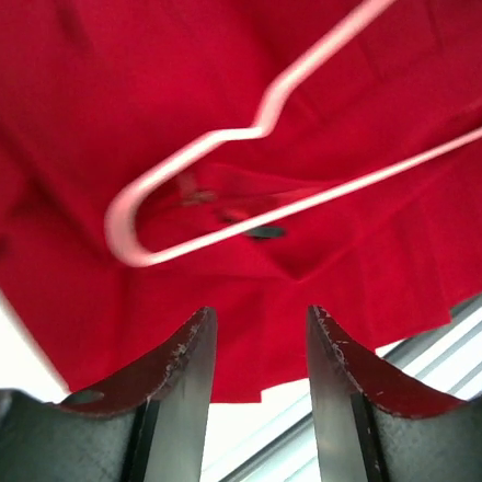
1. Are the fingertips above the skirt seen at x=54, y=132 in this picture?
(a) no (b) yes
a
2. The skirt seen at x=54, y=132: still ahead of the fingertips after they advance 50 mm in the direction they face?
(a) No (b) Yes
b
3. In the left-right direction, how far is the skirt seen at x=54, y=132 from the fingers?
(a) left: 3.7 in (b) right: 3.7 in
a
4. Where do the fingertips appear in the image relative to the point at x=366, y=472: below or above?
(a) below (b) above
b
